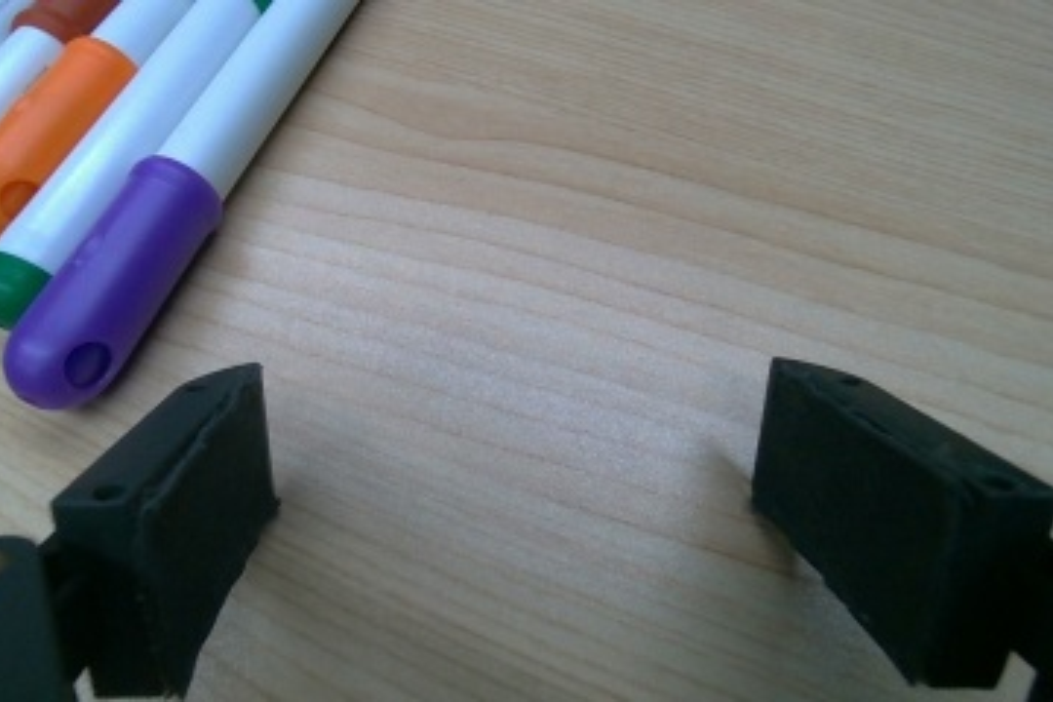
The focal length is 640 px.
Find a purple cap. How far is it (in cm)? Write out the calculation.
Pixel: (77, 331)
Opposite edges: (27, 402), (198, 175)
Size in the image = √((198 − 27)² + (402 − 175)²) = 284 px
Physical size ≈ 4.6 cm
Distance from the camera = focal length × physical size ÷ size in the image = 640 × 4.6 ÷ 284 = 10.4 cm
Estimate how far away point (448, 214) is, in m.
0.13
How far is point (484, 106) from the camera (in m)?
0.15
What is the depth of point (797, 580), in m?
0.10
